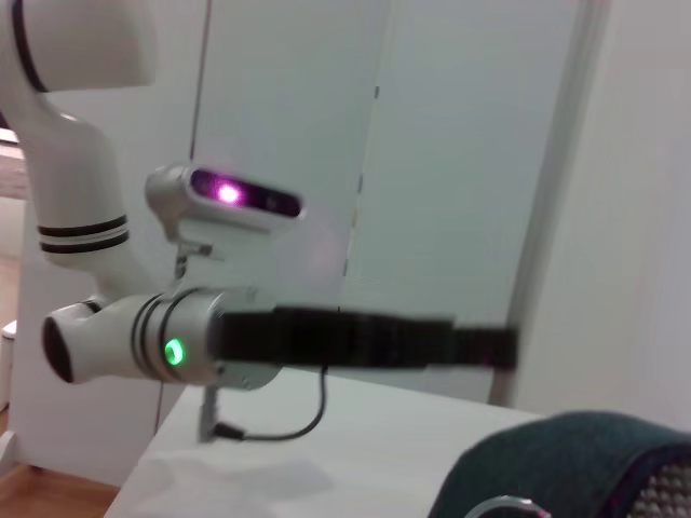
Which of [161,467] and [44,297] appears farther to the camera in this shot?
[44,297]

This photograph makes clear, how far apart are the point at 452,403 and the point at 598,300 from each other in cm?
41.6

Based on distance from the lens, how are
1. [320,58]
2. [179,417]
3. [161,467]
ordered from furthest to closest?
[320,58] → [179,417] → [161,467]

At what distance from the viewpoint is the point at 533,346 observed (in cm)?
129.6

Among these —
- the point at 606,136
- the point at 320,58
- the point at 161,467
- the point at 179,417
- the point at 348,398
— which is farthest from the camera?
the point at 320,58

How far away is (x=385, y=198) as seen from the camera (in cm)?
134.9

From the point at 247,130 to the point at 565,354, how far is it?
2.491 feet

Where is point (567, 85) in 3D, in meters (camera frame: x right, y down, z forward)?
(0.407, -0.334, 1.250)

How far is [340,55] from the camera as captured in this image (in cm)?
131.5

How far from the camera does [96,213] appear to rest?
456 mm

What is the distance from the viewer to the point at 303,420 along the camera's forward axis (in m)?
0.640

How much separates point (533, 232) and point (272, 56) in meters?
0.634

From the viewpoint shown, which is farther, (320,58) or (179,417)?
(320,58)

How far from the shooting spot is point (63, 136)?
433 millimetres

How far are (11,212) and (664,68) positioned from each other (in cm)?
265.8

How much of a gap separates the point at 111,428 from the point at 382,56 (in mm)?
1009

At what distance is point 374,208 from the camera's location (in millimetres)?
1357

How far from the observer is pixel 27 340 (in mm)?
1469

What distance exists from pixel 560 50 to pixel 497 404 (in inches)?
28.25

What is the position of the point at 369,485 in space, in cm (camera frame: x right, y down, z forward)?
(1.4, 18.7, 55.0)

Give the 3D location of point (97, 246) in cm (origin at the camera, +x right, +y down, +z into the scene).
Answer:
(-17.8, -1.1, 46.0)

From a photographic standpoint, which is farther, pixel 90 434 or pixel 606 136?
pixel 90 434

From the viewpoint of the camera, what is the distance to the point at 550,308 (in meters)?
1.250
